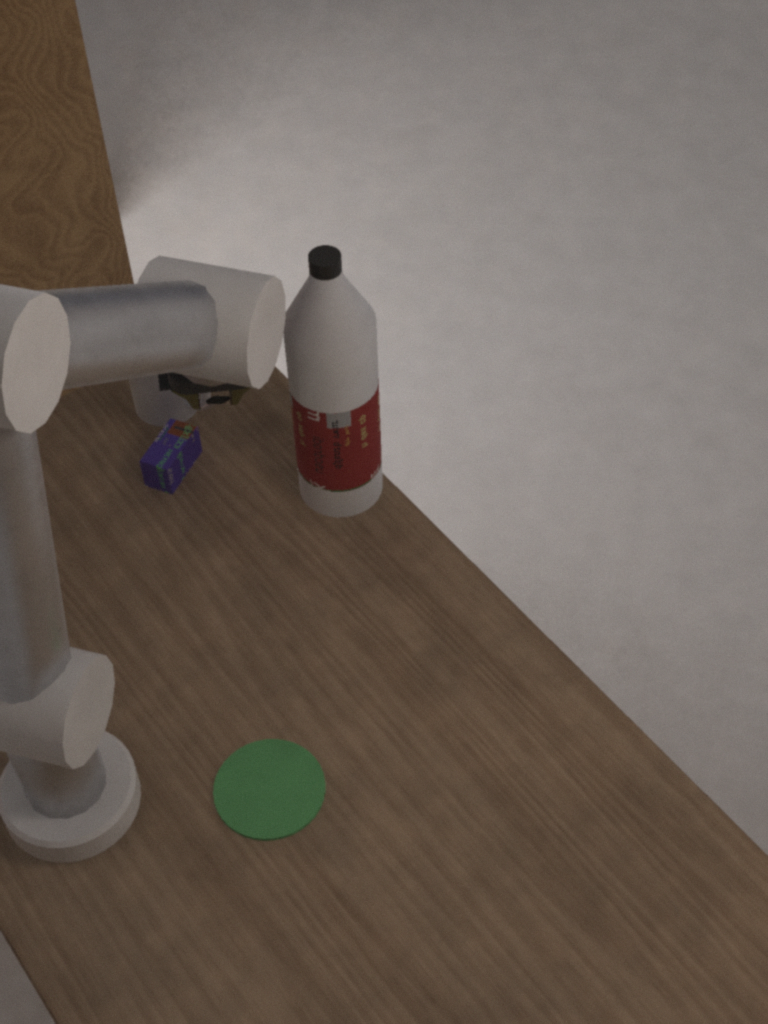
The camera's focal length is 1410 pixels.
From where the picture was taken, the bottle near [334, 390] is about 1.3 metres away.
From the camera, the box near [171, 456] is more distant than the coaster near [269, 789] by 0.2 metres.
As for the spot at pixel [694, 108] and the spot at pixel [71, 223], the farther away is the spot at pixel [694, 108].
